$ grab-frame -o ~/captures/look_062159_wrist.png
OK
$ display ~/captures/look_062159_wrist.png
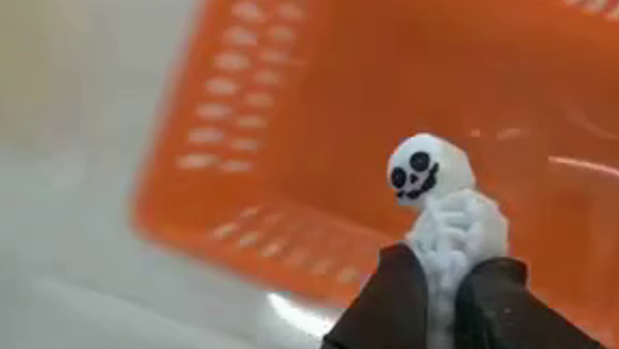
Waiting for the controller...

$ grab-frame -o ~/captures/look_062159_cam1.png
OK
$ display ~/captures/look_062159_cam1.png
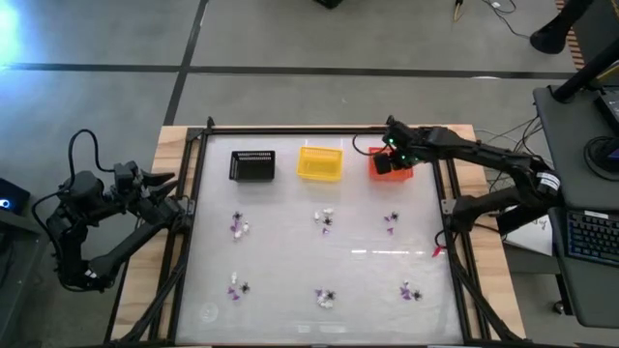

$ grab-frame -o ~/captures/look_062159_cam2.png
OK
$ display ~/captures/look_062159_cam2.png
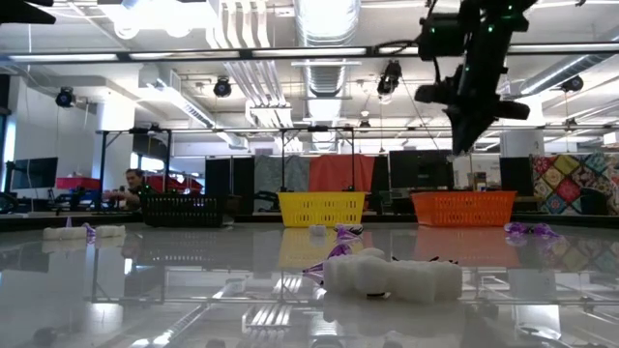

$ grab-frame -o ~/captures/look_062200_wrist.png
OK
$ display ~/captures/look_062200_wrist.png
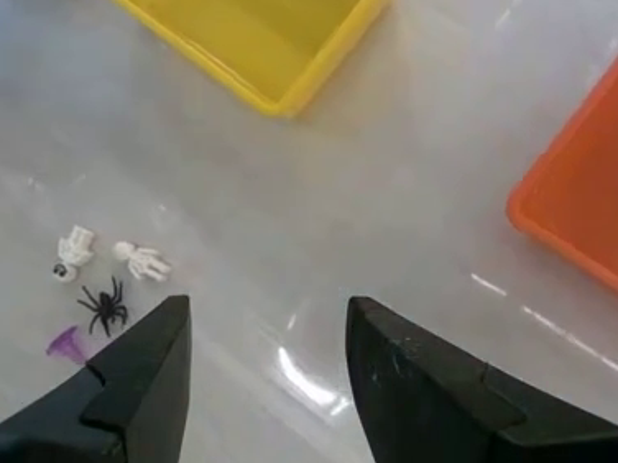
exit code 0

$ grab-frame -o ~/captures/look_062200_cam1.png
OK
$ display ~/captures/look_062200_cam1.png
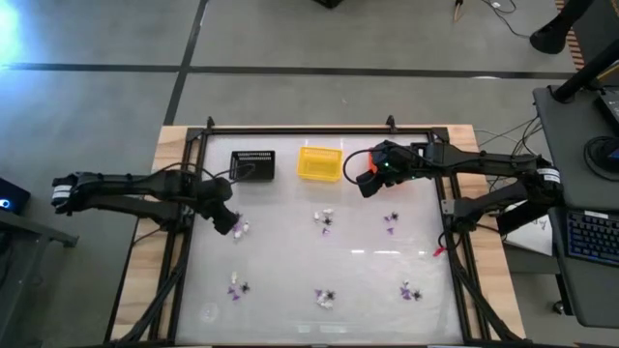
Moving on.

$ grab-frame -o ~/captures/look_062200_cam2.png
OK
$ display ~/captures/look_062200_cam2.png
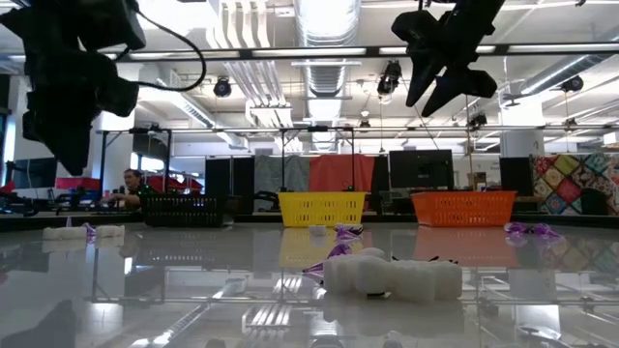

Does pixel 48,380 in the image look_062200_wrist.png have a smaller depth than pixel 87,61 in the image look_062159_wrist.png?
No
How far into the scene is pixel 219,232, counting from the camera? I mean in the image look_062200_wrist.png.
29.5 centimeters
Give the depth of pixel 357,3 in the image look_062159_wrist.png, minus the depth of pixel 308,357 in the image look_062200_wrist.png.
-5.6 centimeters
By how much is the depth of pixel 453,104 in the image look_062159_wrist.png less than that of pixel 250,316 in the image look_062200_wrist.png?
6.7 centimeters
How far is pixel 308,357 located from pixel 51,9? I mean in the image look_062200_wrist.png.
27.4 centimeters
